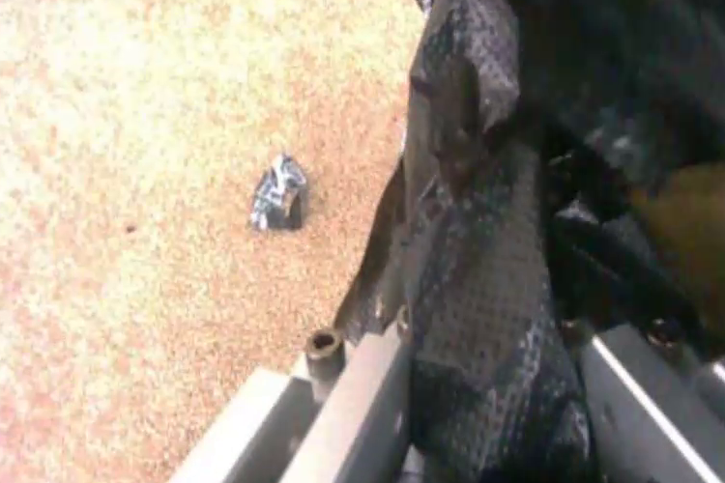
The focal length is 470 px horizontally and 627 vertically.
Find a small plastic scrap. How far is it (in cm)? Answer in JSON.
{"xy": [280, 192], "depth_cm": 33.4}
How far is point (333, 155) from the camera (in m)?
0.352
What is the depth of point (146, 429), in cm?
28.6
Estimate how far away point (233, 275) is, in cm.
31.7
